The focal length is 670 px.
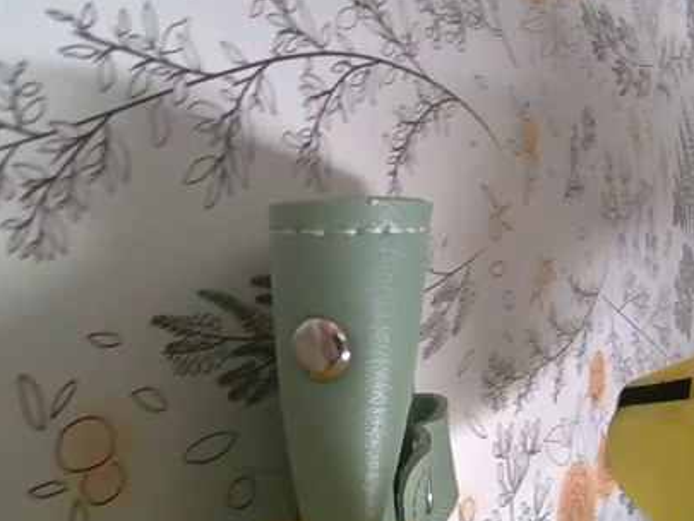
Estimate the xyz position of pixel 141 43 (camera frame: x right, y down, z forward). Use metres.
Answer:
(-0.032, -0.033, 0.104)

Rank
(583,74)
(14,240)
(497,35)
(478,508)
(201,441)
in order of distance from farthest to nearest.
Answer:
(583,74)
(497,35)
(478,508)
(201,441)
(14,240)

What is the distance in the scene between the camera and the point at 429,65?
0.175 m

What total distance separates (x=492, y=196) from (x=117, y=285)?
131mm

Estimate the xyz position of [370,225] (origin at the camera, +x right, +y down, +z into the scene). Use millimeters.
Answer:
(2, -3, 69)

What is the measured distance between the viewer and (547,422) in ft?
0.742

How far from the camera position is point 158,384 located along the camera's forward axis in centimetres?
10.1

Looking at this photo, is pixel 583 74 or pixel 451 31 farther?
pixel 583 74

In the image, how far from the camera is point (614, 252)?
11.64 inches

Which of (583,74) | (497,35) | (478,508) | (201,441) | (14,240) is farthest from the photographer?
(583,74)

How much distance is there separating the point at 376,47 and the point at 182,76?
6.0 cm

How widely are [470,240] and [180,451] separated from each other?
0.360 ft

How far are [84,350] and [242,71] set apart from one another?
5.8 cm

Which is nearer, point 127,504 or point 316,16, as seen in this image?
point 127,504

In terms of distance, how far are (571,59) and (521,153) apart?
6.7 cm

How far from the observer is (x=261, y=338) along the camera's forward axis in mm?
119

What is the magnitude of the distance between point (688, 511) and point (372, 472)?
85 mm

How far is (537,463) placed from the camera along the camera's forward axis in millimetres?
217

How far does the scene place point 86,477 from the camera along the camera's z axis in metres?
0.090

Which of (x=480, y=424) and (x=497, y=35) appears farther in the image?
(x=497, y=35)

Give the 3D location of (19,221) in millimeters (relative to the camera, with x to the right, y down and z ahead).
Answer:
(-43, -5, 86)

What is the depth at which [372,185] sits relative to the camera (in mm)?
151

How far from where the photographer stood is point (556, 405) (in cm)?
23.3
